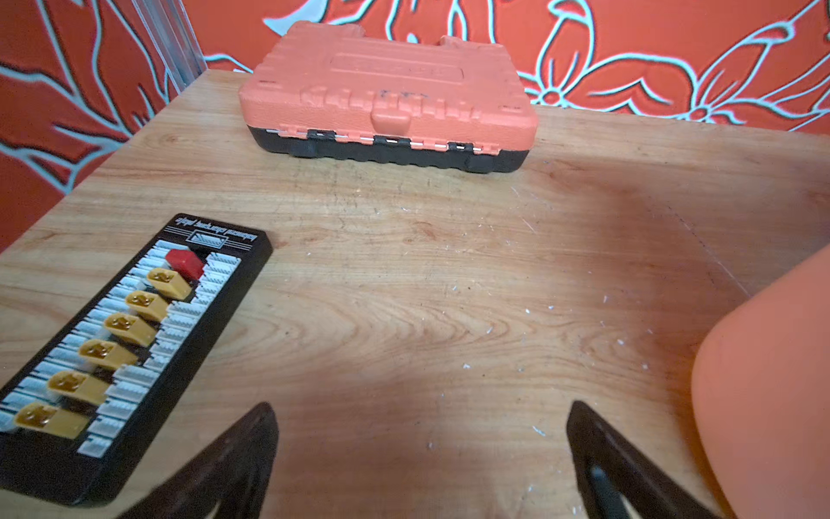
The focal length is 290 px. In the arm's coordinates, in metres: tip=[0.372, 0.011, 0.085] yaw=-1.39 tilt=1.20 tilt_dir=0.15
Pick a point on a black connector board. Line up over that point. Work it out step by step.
Black connector board: pixel (87, 402)
Where the gripper would land: (408, 456)
Gap right in the picture ≈ -0.151 m
Gap up in the picture ≈ 0.015 m
Picture right, in the arm's axes = (cos(yaw), sin(yaw)) = (cos(-1.39), sin(-1.39)) = (0.180, -0.984)
Picture up, in the arm's axes = (-sin(yaw), cos(yaw)) = (0.984, 0.180)
Move = gap right * picture right + gap up * picture up = -0.151 * (0.180, -0.984) + 0.015 * (0.984, 0.180) = (-0.012, 0.151) m
New position = tip + move = (0.372, 0.011) + (-0.012, 0.151) = (0.360, 0.162) m
Distance to move = sqrt((-0.012)^2 + 0.151^2) = 0.151 m
Already lined up (within 0.02 m)? 0.151 >= 0.02, so no
